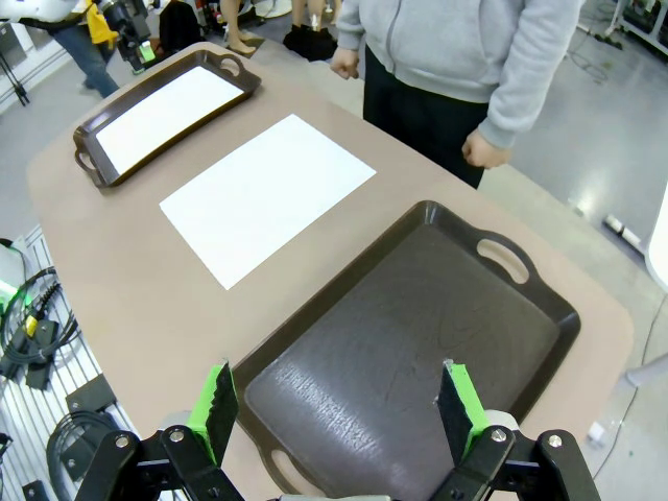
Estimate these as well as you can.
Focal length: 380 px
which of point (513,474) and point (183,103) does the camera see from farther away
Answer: Point (183,103) is the farther one.
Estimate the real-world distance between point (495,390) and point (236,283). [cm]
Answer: My estimate is 36.6 cm.
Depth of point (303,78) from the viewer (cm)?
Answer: Point (303,78) sits about 219.9 cm away.
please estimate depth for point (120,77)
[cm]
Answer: It's roughly 231.2 cm from the lens.
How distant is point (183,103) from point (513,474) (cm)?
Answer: It's about 83.6 cm.
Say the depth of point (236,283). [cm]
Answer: Maybe 50.9 cm.
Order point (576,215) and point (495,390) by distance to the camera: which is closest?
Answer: The nearer one is point (495,390).
